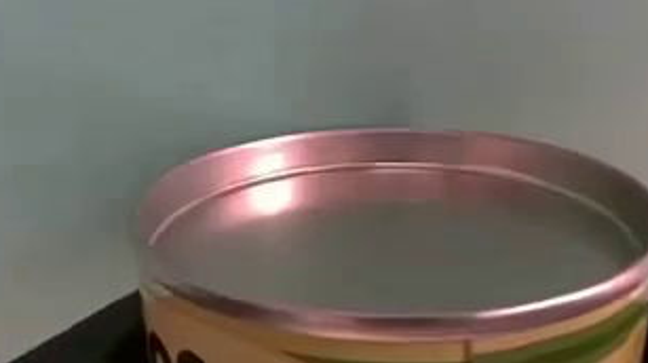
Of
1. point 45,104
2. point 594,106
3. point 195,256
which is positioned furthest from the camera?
point 594,106

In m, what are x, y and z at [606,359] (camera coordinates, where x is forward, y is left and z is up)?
(0.073, -0.031, -0.019)

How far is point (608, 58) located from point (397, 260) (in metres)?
0.074

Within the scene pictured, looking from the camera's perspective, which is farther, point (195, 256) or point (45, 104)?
point (45, 104)

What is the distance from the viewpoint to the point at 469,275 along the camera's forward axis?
9.0cm

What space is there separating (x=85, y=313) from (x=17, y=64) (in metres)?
0.048

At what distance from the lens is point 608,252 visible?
0.303 feet

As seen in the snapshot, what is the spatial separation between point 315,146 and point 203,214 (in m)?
0.024

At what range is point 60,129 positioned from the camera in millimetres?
122

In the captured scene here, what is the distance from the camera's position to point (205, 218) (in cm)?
10.6

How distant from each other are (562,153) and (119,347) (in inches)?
2.92

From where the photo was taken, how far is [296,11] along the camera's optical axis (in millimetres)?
124

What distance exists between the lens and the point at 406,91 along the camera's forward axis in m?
0.132

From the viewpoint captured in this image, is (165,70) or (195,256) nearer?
(195,256)

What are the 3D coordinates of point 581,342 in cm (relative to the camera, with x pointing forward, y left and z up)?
(7.0, -2.7, -1.7)

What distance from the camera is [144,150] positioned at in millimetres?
126

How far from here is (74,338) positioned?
0.084 meters

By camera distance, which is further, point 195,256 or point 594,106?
point 594,106

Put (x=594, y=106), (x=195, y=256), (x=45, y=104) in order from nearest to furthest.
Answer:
(x=195, y=256) < (x=45, y=104) < (x=594, y=106)

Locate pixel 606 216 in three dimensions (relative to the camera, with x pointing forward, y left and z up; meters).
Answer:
(0.101, -0.042, -0.005)

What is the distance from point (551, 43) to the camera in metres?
0.135

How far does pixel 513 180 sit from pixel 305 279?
0.043 metres
